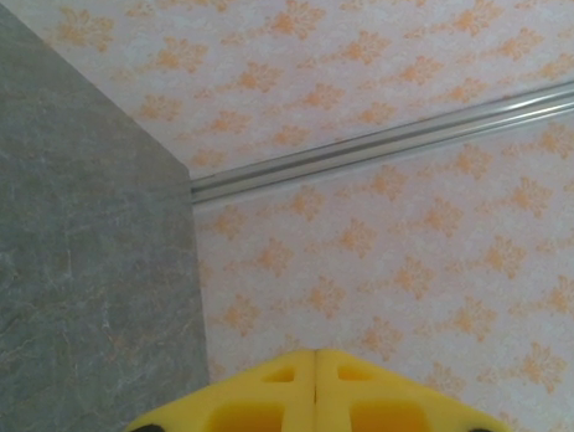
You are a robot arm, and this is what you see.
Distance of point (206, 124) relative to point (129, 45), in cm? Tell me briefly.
16.9 centimetres or so.

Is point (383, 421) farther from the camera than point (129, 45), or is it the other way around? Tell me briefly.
Point (129, 45) is further.

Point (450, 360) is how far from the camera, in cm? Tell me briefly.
About 61.9 centimetres.

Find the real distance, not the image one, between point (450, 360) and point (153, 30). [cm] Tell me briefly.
51.7 centimetres

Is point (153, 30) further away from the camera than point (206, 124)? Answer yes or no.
no

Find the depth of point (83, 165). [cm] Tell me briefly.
Depth: 46.2 centimetres.

